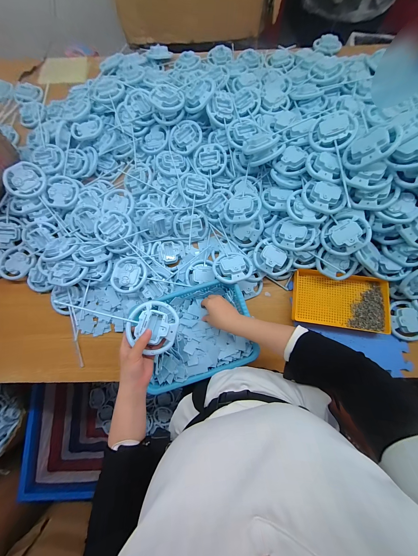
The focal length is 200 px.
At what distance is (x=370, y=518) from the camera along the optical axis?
15.4cm

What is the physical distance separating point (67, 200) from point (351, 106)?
0.870m

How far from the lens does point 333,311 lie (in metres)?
0.566

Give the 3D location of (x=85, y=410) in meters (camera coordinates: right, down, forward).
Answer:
(-0.732, 0.786, 1.209)

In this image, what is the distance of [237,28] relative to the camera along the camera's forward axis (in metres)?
0.974

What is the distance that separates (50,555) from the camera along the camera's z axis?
779 mm

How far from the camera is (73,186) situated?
2.055ft

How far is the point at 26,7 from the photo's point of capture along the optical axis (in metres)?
1.053

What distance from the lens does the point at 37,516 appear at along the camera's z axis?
91.4cm

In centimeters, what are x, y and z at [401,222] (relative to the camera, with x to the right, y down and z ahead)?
(45.3, -13.1, 47.9)

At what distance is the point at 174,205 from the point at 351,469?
61.5 centimetres

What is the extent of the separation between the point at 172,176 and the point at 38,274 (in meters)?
0.499

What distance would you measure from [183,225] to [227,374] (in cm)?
41.3

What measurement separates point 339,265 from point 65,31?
193.9 centimetres

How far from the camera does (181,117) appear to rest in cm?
63.6

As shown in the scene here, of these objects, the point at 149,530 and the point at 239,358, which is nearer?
the point at 149,530

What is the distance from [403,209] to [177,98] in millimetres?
666

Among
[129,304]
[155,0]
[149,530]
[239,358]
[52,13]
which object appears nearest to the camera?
[149,530]

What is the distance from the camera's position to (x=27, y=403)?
2.991 ft

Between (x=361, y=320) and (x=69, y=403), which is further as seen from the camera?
(x=69, y=403)

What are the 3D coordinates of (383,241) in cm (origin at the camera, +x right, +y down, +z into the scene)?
(45.2, -9.5, 52.8)

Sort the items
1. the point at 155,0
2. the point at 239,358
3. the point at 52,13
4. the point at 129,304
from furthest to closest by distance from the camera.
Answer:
the point at 52,13 > the point at 155,0 > the point at 129,304 > the point at 239,358

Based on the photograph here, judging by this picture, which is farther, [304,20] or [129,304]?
[304,20]
